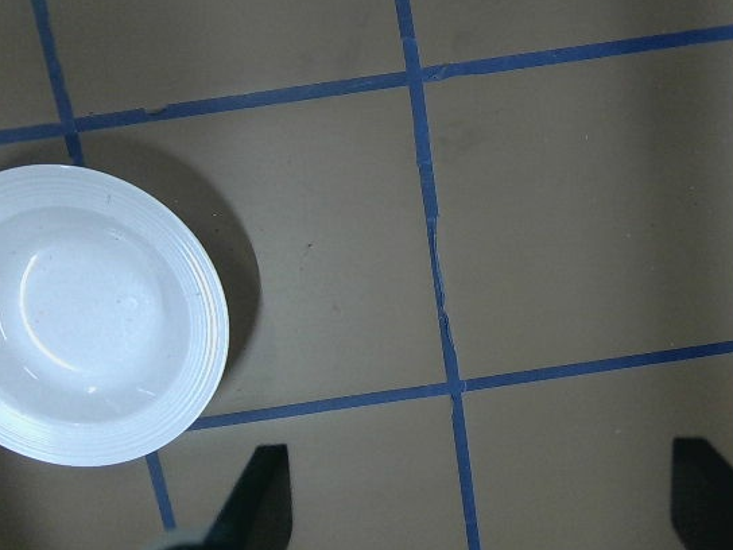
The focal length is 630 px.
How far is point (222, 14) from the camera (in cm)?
42.7
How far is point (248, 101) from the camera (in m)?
0.441
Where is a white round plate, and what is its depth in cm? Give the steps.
Pixel: (113, 326)
Edge pixels: (111, 177), (111, 463)
Span in pixels = 463 − 177 = 286 px
Actual span ≈ 21.1 cm
Distance = focal length × actual span ÷ span in pixels = 630 × 21.1 ÷ 286 = 46.5 cm
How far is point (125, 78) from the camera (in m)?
0.434
